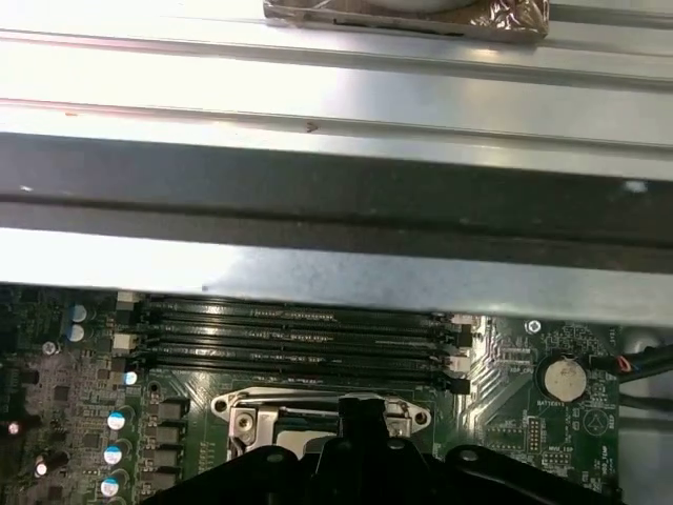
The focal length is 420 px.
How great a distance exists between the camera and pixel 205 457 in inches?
7.55

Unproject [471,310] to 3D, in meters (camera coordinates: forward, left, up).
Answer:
(0.052, -0.017, -0.007)

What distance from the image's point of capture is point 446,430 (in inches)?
7.70

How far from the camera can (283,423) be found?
189 mm

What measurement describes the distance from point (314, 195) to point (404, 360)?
15.9cm

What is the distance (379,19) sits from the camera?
0.752ft

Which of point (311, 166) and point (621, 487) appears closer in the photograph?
point (311, 166)

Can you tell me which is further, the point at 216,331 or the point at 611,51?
the point at 611,51

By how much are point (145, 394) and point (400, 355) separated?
0.395 feet

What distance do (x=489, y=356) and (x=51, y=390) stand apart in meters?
0.21

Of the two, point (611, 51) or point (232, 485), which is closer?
point (232, 485)

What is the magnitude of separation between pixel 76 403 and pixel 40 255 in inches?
7.01

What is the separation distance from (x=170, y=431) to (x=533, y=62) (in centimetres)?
27.3

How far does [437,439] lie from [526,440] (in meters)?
0.04

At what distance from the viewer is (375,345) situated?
196 mm

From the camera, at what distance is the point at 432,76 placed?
0.778ft

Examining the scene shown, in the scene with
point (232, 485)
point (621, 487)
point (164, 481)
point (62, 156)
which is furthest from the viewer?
point (621, 487)

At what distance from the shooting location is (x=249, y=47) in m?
0.23

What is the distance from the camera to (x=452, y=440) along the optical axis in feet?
0.64

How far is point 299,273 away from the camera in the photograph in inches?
2.03

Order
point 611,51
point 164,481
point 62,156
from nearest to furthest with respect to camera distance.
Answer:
point 62,156 < point 164,481 < point 611,51

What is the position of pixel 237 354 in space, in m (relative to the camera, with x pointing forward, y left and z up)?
(0.195, 0.045, -0.045)

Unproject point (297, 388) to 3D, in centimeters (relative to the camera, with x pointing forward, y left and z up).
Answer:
(19.5, 1.7, -6.1)
